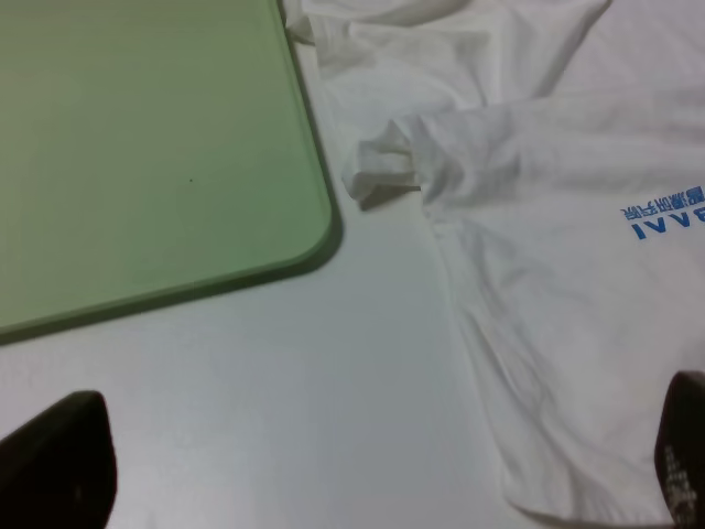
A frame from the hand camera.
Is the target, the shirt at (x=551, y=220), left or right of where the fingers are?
right
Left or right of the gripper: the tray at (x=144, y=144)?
left
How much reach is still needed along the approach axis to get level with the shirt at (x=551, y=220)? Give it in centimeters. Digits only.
29.0
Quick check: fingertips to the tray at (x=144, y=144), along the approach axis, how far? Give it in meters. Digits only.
0.350
